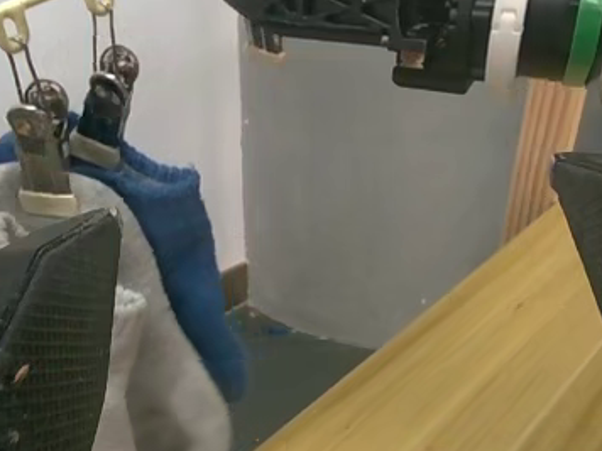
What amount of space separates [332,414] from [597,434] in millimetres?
155

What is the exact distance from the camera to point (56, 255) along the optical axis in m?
0.082

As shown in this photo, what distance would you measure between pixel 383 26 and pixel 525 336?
0.303 meters

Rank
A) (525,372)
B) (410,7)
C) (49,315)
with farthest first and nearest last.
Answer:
(525,372) > (410,7) > (49,315)

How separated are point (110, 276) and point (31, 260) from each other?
24 millimetres

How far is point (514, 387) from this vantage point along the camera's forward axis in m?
0.424

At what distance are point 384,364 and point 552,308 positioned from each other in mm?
140

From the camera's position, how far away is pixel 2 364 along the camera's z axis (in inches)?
2.59

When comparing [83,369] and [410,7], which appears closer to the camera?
[83,369]

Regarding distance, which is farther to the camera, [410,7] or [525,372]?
[525,372]

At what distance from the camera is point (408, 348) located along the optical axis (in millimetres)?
447

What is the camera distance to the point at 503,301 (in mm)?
492

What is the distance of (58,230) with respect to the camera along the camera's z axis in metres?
0.091

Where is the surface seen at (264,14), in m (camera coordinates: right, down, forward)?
(-0.014, -0.078, 0.241)

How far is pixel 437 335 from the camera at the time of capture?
0.459m

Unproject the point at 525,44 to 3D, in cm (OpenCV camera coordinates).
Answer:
(7.5, -6.1, 22.3)

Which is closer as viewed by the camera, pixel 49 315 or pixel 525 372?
pixel 49 315

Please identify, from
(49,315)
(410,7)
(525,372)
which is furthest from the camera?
(525,372)

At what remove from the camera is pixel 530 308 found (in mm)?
486

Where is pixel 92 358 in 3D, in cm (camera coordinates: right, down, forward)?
(-2.8, 1.8, 9.1)

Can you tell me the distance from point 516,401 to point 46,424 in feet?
1.264

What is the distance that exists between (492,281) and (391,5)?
0.333 metres

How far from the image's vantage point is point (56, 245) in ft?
0.278
